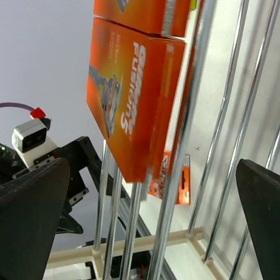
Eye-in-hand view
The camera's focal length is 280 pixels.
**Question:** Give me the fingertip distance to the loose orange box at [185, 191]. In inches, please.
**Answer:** Approximately 15.7 inches.

